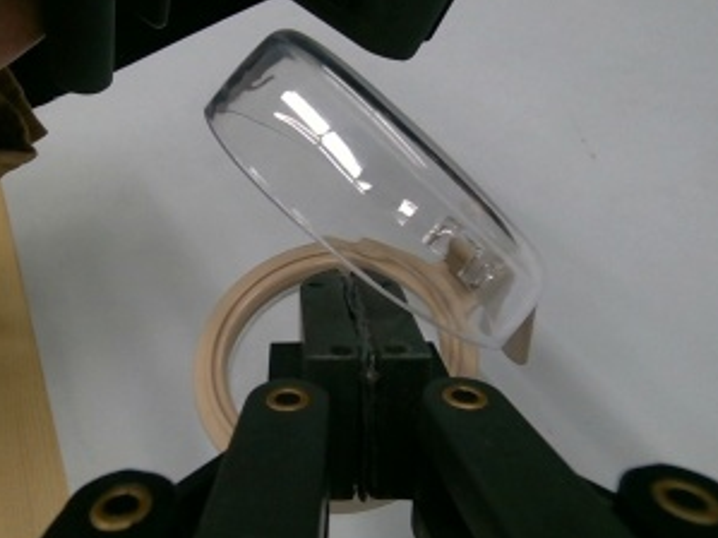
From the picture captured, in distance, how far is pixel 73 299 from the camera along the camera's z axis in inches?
11.25

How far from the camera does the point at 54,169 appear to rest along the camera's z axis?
14.17 inches

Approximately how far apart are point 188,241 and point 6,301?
11.6cm

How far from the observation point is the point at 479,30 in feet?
1.287

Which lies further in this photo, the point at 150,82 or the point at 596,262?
the point at 150,82

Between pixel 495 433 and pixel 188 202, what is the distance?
0.961ft

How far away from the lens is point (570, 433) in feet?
0.703

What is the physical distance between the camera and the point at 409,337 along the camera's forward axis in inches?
3.22

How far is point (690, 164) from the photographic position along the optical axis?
0.952 feet

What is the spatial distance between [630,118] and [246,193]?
227 millimetres

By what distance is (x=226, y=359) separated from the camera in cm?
14.9

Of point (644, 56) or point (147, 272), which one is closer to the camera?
point (147, 272)

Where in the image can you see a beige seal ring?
(231,332)

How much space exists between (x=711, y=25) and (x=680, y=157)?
128 millimetres

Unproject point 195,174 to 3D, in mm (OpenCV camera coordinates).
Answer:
(-109, -63, 337)

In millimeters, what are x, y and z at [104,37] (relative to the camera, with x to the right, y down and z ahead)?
(-91, -83, 179)

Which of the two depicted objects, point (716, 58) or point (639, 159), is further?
point (716, 58)

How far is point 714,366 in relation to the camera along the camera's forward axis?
22.4cm
